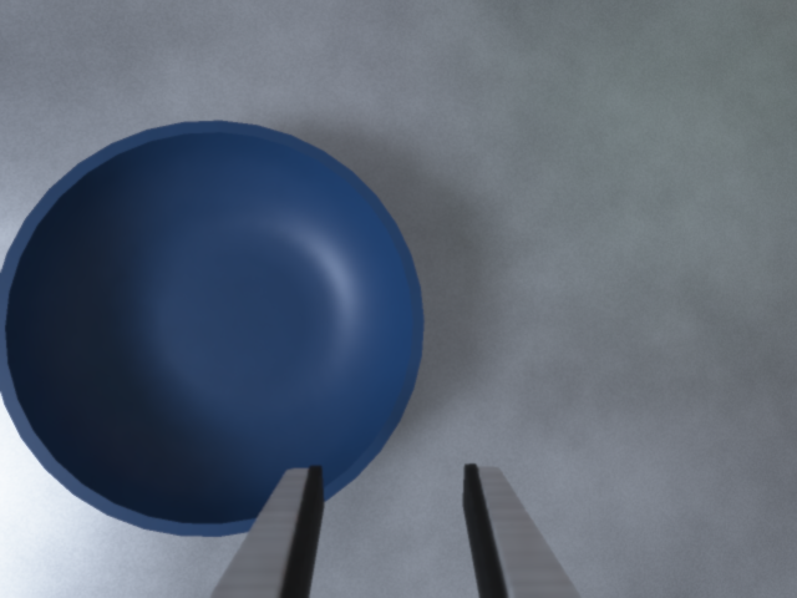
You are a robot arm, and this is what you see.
Prompt: From the camera, how far is the bowl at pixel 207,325?
Response: 0.147 m

Prompt: How far is the spot at pixel 330,163 from where the fingertips are?
Response: 0.079 m

Prompt: How much lateral travel brings the tool tip in line with the bowl?
Response: 0.052 m to the left

